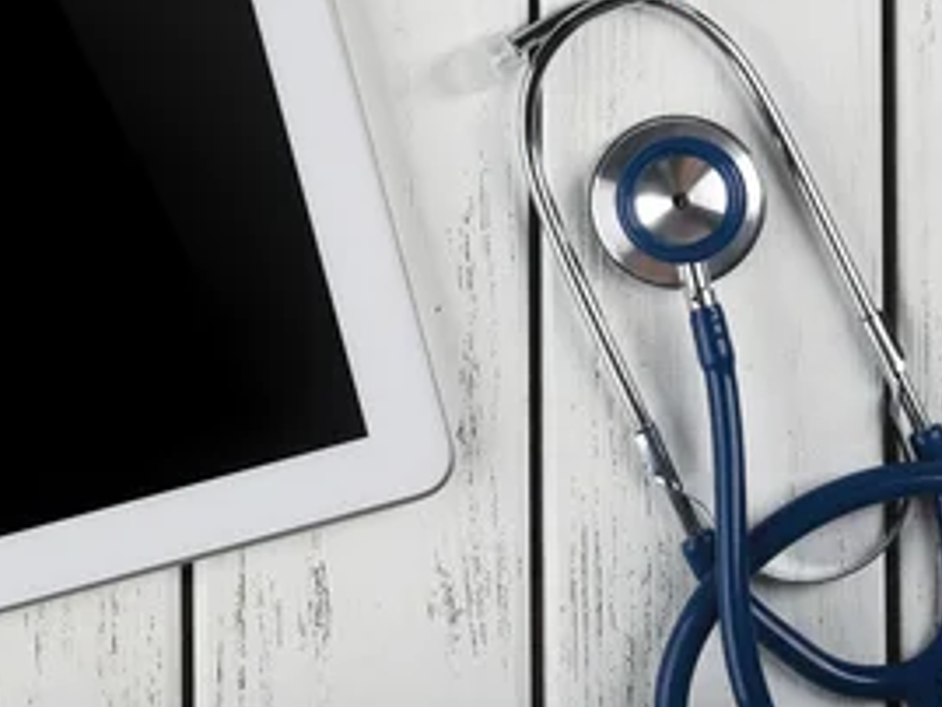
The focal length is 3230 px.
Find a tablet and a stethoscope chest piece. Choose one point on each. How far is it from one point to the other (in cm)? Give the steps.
Tablet: at (12, 110), depth ~ 86.5 cm
Stethoscope chest piece: at (677, 201), depth ~ 85.8 cm
Gap in the image plane ~ 17.9 cm
Depth gap = 86.5 - 85.8 = 0.7 cm
Straight-line distance = sqrt(gap in the image plane**2 + depth gap**2) = sqrt(17.9**2 + 0.7**2) = 17.9 cm
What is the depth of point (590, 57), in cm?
87.6
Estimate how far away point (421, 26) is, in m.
0.875
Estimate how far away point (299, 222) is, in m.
0.865
